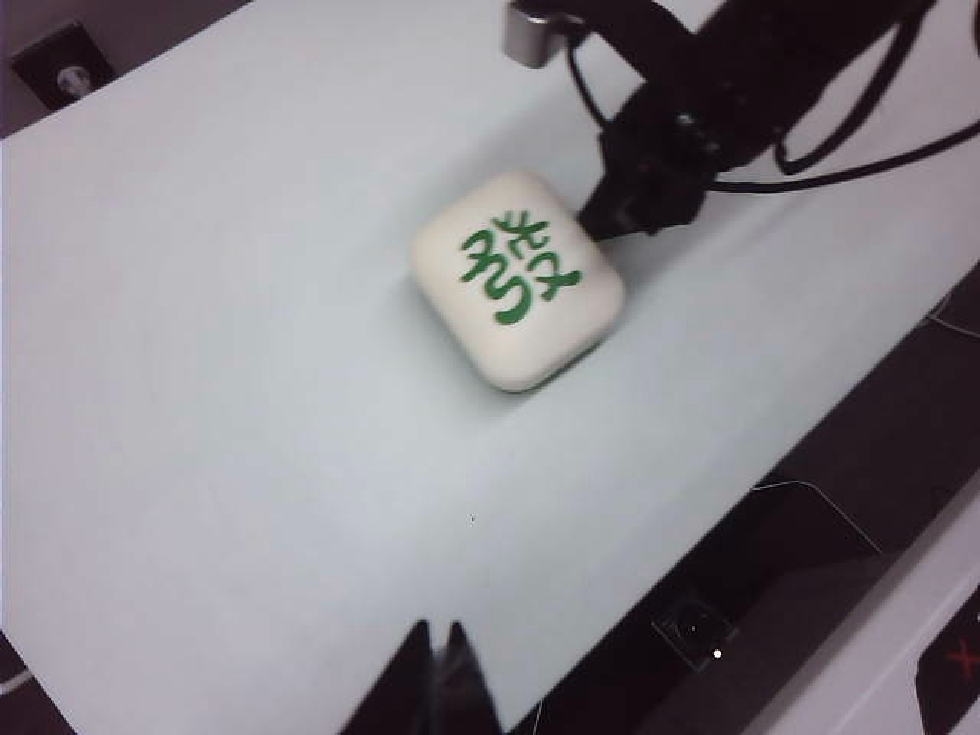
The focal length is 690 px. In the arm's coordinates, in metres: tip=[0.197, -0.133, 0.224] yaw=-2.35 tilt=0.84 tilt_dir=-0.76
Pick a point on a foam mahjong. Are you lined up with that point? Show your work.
Foam mahjong: at (516, 277)
Where the gripper would land if lowered straight down: (486, 618)
Offset right in the image ≈ 0.012 m
Offset up in the image ≈ 0.173 m
Image right, in the arm's axes = (cos(yaw), sin(yaw)) = (cos(-2.35), sin(-2.35)) = (-0.703, -0.711)
Image up, in the arm's axes = (-sin(yaw), cos(yaw)) = (0.711, -0.703)
Move = offset right · image right + offset up · image up = 0.012 · (-0.703, -0.711) + 0.173 · (0.711, -0.703) = (0.115, -0.130) m
Goal = tip + move = (0.197, -0.133) + (0.115, -0.130) = (0.312, -0.263) m
Distance to move = √(0.115² + (-0.130)²) = 0.174 m
Lined up (within 0.02 m)? 0.174 ≥ 0.02, so no
